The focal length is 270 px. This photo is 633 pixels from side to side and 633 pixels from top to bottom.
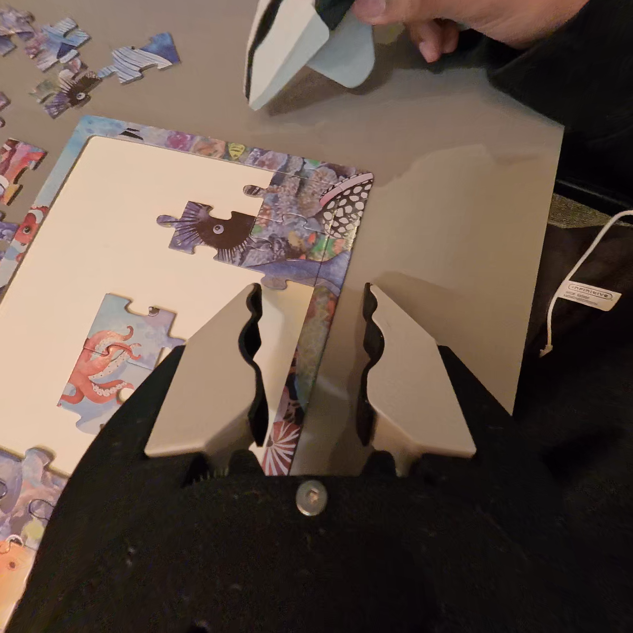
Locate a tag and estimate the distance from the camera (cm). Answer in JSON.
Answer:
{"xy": [589, 294], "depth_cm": 17.3}

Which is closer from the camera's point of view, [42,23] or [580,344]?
[580,344]

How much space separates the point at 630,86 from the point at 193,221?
0.25 metres

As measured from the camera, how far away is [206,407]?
71 mm

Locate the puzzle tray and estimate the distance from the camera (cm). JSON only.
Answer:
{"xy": [137, 239], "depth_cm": 16.9}

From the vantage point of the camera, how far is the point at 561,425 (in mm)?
126

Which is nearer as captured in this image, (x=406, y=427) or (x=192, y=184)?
(x=406, y=427)

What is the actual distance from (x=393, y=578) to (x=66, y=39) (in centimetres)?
38.0

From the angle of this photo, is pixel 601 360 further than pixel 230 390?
Yes

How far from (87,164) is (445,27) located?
0.814ft

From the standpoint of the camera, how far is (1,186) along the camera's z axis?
186mm

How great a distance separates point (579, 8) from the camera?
135 mm

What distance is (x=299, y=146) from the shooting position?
0.580 feet

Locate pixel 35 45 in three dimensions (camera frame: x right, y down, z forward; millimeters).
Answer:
(-227, -219, 215)

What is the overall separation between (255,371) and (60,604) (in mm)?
54

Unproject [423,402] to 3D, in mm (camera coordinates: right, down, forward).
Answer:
(30, 24, 73)

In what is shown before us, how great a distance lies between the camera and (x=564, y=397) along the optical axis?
0.13 m

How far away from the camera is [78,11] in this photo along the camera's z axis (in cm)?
22.2

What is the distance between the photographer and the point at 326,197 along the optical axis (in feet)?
0.55
